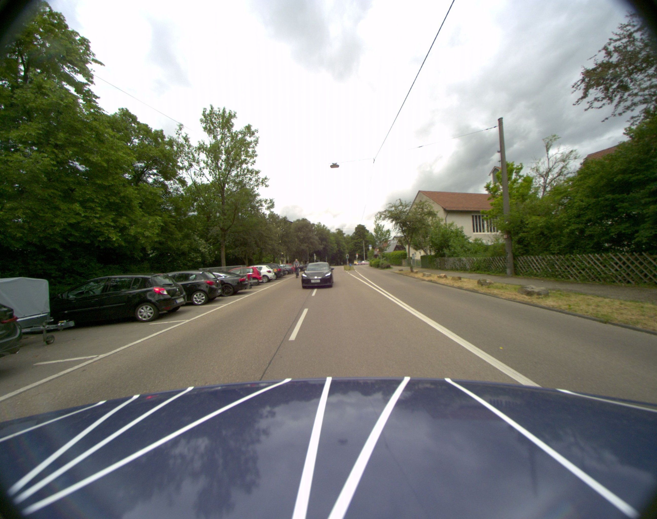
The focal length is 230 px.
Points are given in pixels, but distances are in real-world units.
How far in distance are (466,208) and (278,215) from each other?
111 ft

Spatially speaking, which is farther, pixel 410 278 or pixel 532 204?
pixel 410 278

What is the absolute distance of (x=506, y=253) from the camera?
13944 mm

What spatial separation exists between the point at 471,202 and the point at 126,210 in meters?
51.8

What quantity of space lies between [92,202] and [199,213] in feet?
55.4

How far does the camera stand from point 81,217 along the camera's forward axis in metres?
13.0

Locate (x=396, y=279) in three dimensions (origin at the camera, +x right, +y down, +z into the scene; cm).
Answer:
(532, 138, 1829)

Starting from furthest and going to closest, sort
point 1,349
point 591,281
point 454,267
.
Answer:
point 454,267 → point 591,281 → point 1,349

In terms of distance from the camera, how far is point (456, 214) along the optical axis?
42074 mm

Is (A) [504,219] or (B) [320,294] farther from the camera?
(A) [504,219]

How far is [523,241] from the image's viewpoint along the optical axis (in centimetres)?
1241

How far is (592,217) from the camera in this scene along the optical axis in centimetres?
881

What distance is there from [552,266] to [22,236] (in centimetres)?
2542

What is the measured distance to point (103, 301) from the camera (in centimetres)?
655

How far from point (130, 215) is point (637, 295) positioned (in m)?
25.2

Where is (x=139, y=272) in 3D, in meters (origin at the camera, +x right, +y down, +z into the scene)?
(-15.24, 0.86, 18.44)

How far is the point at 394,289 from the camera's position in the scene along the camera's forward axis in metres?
12.6

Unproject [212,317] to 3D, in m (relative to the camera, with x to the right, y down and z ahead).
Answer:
(-3.91, 1.83, 7.67)

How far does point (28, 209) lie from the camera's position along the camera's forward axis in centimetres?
1085

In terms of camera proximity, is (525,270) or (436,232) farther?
(436,232)

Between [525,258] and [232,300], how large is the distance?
51.0 feet

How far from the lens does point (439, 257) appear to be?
2370 centimetres

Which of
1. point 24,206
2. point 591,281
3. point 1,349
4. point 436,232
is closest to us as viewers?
point 1,349
